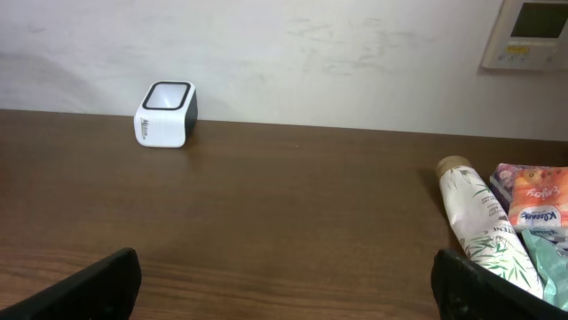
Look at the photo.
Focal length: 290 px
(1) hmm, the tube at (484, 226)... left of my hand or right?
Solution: right
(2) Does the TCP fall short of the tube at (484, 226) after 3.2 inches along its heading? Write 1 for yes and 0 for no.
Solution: 1
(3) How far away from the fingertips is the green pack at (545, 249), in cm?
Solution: 33.2 centimeters
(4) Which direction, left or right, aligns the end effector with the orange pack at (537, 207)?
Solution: right
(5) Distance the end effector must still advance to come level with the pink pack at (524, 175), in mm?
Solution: 243 millimeters
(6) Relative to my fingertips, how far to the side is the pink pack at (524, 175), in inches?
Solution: right by 11.7 inches
